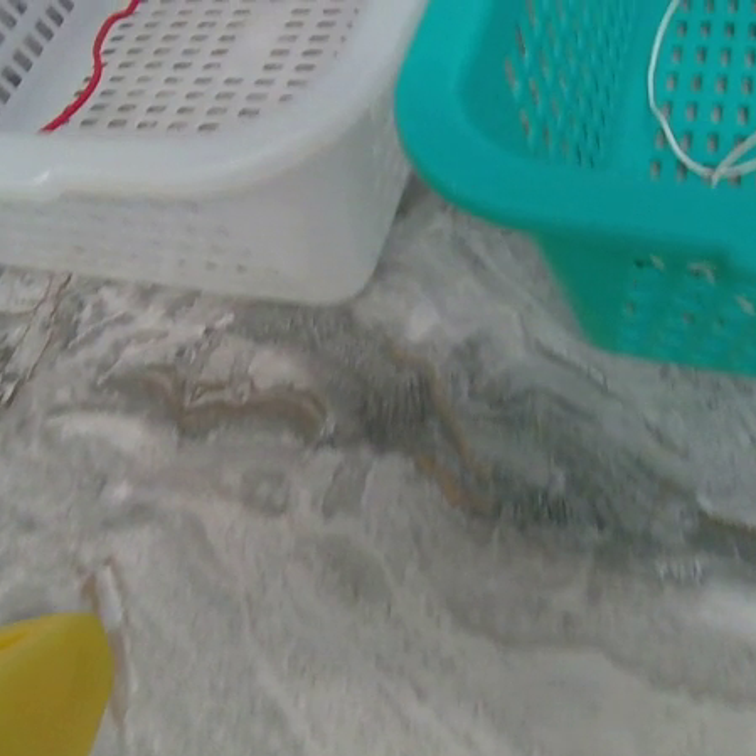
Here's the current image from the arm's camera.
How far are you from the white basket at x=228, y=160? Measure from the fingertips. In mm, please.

Measured at the fingertips, my distance to the white basket at x=228, y=160 is 94 mm.

